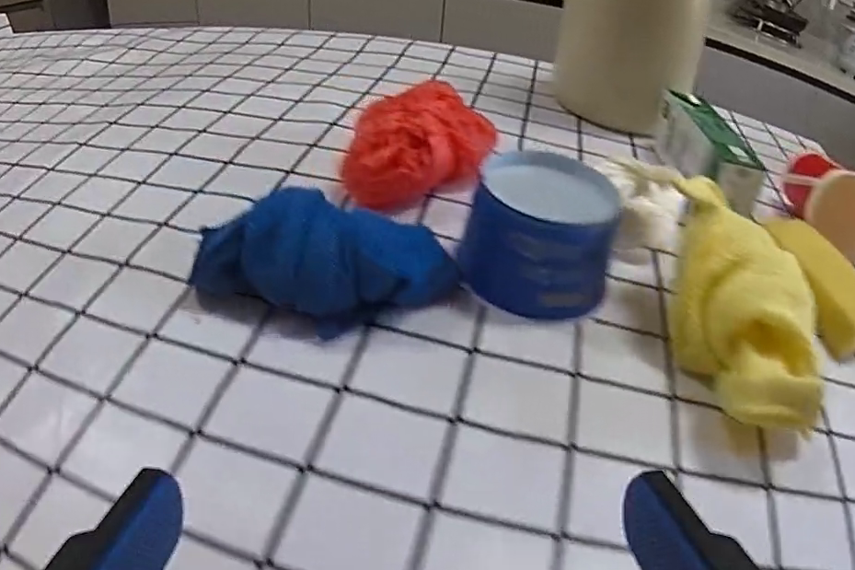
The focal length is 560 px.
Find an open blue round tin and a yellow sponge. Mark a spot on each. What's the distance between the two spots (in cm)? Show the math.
Open blue round tin: pixel (543, 242), depth: about 22.8 cm
Yellow sponge: pixel (837, 288), depth: about 25.1 cm
Difference in the image plane: about 19.5 cm
Depth difference = 25.1 - 22.8 = 2.3 cm
Distance = sqrt(difference in the image plane^2 + depth difference^2) = sqrt(19.5^2 + 2.3^2) = 19.6 cm
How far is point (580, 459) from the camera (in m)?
0.197
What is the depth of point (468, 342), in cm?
23.9
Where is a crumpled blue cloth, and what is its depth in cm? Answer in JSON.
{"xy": [322, 265], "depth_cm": 22.3}
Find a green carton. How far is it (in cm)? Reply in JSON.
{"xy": [709, 141], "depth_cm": 30.7}
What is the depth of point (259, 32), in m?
0.592
